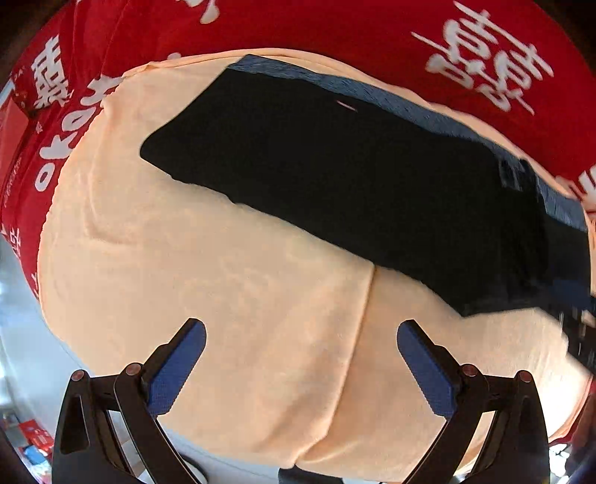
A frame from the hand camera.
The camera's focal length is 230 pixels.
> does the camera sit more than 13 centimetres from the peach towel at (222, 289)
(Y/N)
Y
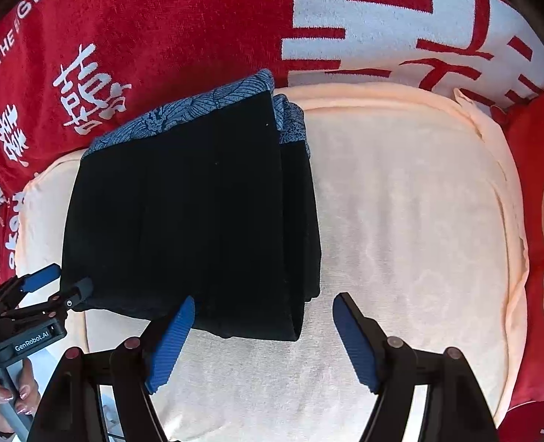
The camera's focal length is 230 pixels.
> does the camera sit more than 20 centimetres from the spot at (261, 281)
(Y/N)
N
